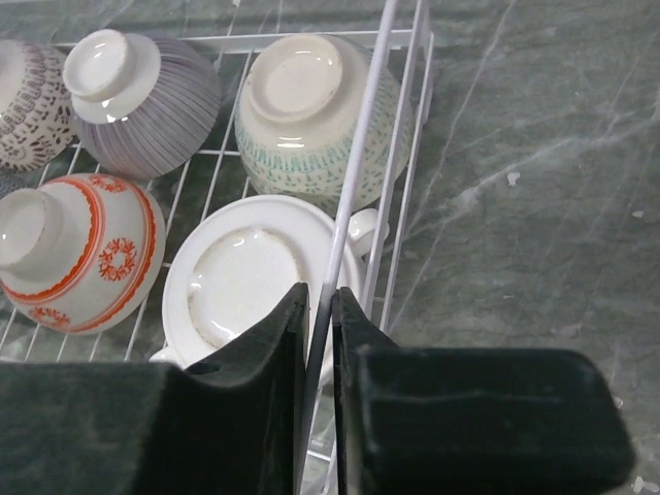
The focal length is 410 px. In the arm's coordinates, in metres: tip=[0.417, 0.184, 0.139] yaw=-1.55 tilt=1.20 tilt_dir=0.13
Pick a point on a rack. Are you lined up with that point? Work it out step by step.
Rack: at (213, 167)
Where the gripper would land if lowered straight down: (384, 326)
Gap right in the image ≈ -0.137 m
Gap up in the image ≈ 0.134 m
Image right, in the arm's axes = (cos(yaw), sin(yaw)) = (cos(-1.55), sin(-1.55)) = (0.021, -1.000)
Image up, in the arm's axes = (-sin(yaw), cos(yaw)) = (1.000, 0.021)
Move = gap right × image right + gap up × image up = -0.137 × (0.021, -1.000) + 0.134 × (1.000, 0.021) = (0.131, 0.140) m
New position = tip + move = (0.417, 0.184) + (0.131, 0.140) = (0.548, 0.324) m
Length of the move = √(0.131² + 0.140²) = 0.192 m
Lined up (within 0.02 m)? 0.192 ≥ 0.02, so no
